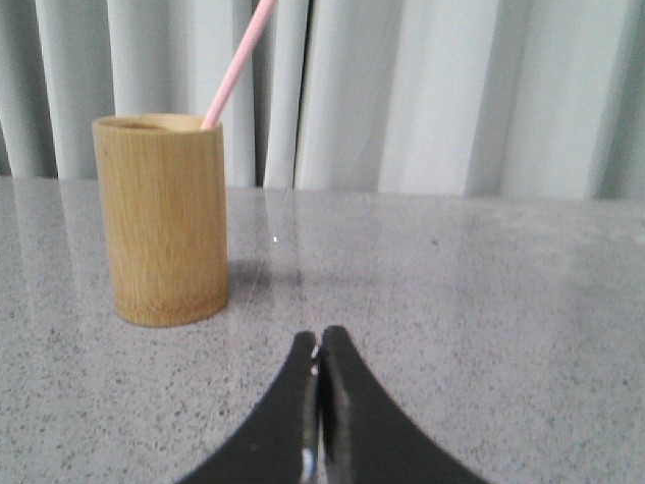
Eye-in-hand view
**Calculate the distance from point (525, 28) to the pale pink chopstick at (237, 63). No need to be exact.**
About 0.49 m

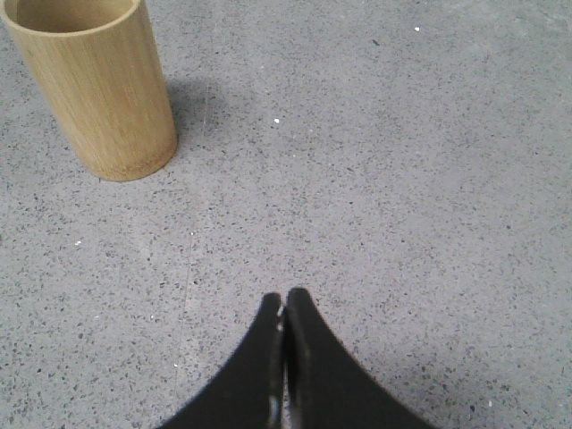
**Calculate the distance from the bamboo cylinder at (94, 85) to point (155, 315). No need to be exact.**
About 0.15 m

